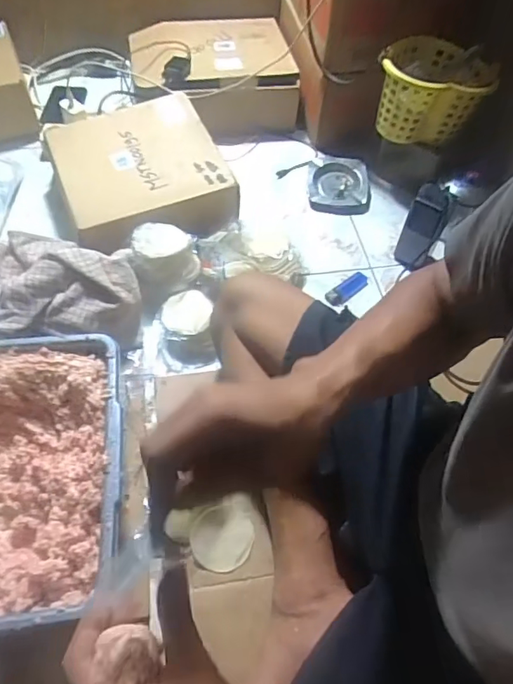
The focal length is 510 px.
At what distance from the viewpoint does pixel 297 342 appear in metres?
0.592

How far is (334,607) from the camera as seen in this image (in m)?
0.520

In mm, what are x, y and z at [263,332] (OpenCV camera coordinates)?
(8, -11, 614)

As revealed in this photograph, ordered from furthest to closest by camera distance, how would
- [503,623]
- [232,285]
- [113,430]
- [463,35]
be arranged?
1. [463,35]
2. [232,285]
3. [113,430]
4. [503,623]

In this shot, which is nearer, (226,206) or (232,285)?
(232,285)

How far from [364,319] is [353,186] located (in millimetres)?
575

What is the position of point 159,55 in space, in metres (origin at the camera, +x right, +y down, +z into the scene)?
(-0.193, -0.566, 0.999)

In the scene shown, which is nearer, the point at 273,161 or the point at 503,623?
the point at 503,623

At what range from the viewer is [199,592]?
1.878ft

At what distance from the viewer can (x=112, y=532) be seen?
47.7 centimetres

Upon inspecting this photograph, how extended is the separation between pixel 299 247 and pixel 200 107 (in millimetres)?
338

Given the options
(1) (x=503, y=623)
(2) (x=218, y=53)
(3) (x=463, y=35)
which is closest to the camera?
(1) (x=503, y=623)

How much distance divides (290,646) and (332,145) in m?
0.874

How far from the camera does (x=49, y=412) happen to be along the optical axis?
59.0cm

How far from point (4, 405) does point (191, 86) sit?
68.7 centimetres

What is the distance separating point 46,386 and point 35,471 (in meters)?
0.095

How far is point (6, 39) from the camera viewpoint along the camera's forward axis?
102.9 centimetres

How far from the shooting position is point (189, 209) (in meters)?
0.796

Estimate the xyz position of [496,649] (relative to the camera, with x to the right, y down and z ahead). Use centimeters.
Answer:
(16.4, 21.0, 35.2)

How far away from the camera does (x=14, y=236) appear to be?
799 millimetres

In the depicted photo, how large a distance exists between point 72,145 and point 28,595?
2.133ft

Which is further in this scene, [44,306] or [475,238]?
[44,306]

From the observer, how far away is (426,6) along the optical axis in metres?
0.834
